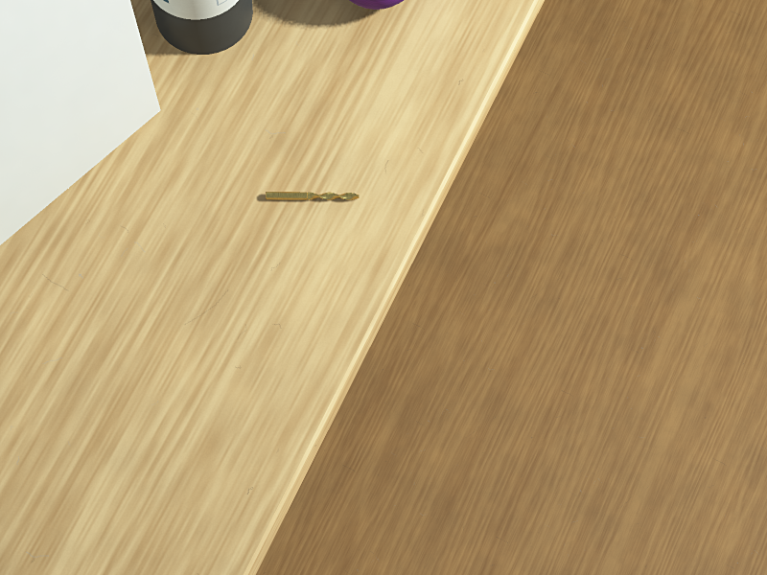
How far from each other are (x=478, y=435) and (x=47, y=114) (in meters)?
0.978

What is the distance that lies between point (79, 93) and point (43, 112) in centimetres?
2.4

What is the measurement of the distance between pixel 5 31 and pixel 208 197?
0.187 metres

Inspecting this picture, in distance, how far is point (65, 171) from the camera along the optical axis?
801 millimetres

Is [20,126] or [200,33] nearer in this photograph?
[20,126]

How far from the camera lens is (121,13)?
72.8 cm

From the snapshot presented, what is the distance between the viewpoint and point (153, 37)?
33.65 inches

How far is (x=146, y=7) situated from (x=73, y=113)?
12.9 centimetres

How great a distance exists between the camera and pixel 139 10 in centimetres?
86.1

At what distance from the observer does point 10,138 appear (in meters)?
0.731

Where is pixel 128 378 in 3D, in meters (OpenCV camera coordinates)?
(-0.141, 0.050, 0.777)

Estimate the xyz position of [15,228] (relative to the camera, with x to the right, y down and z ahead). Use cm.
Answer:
(-21.1, -3.4, 80.4)

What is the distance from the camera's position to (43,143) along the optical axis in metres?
0.760

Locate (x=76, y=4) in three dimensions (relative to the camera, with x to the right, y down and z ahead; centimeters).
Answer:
(-15.1, -13.9, 69.0)

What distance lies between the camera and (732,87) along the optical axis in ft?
5.935

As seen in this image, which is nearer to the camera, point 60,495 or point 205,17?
point 60,495

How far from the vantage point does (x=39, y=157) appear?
76.8 cm

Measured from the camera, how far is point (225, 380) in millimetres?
778

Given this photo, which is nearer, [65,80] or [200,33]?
[65,80]

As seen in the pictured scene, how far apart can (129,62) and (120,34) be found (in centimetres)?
3.1

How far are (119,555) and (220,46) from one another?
308 mm
